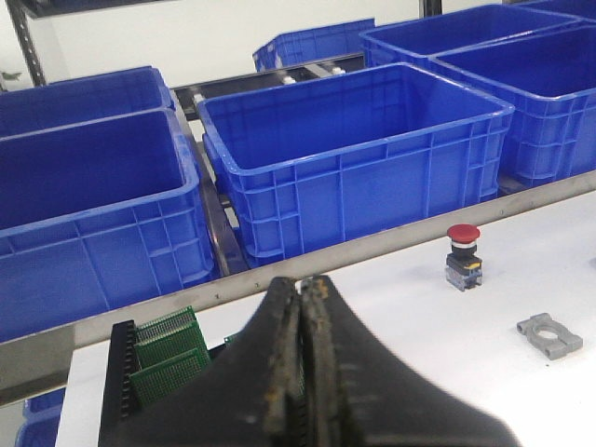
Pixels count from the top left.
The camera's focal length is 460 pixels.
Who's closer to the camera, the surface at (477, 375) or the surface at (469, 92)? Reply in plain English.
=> Between the surface at (477, 375) and the surface at (469, 92), the one closer to the camera is the surface at (477, 375).
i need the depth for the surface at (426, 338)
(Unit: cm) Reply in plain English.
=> The surface at (426, 338) appears at a camera distance of 51.3 cm.
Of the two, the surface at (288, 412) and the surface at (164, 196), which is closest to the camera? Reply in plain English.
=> In the depth comparison of the surface at (288, 412) and the surface at (164, 196), the closer one is the surface at (288, 412).
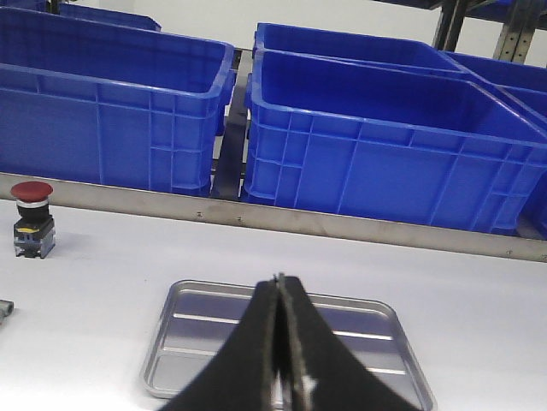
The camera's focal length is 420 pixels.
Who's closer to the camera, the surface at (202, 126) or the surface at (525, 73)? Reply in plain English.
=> Between the surface at (202, 126) and the surface at (525, 73), the one closer to the camera is the surface at (202, 126).
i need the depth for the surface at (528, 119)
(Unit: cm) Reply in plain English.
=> The surface at (528, 119) appears at a camera distance of 65.5 cm.
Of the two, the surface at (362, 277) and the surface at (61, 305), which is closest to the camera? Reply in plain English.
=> In the depth comparison of the surface at (362, 277) and the surface at (61, 305), the closer one is the surface at (61, 305).
